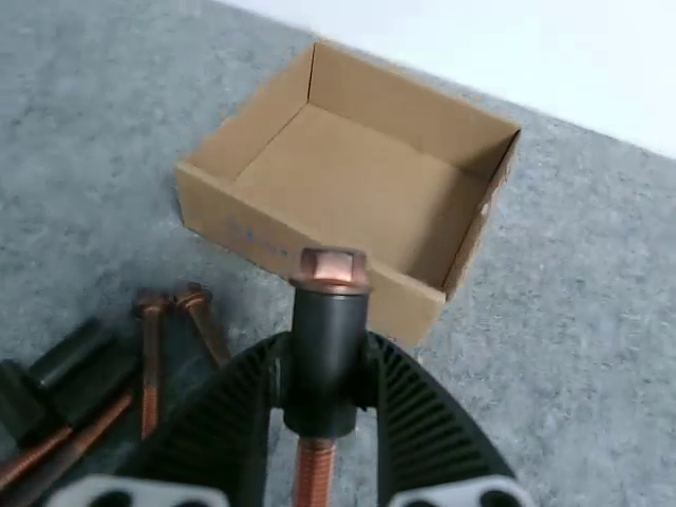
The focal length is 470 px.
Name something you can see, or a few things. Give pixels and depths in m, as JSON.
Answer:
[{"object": "cardboard box", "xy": [349, 190], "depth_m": 0.313}]

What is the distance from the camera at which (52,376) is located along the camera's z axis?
0.208m

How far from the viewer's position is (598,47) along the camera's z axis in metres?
0.351

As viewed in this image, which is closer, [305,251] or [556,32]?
[305,251]

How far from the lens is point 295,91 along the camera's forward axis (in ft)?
1.076

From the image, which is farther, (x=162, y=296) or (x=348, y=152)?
(x=348, y=152)

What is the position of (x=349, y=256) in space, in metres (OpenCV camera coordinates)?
(0.000, 0.001, 0.115)

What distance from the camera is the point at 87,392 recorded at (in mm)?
208

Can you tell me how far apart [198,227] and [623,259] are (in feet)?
0.892

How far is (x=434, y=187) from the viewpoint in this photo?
32.8 cm

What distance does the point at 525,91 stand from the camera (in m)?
0.396

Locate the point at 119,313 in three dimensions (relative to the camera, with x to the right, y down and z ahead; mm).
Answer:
(-117, 30, 243)

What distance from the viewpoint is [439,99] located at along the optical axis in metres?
0.311

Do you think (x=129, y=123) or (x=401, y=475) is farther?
(x=129, y=123)

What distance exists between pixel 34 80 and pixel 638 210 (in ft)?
1.446

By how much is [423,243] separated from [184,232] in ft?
0.470

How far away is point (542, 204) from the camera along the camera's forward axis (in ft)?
1.103

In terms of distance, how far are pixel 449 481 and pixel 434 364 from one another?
0.176 m
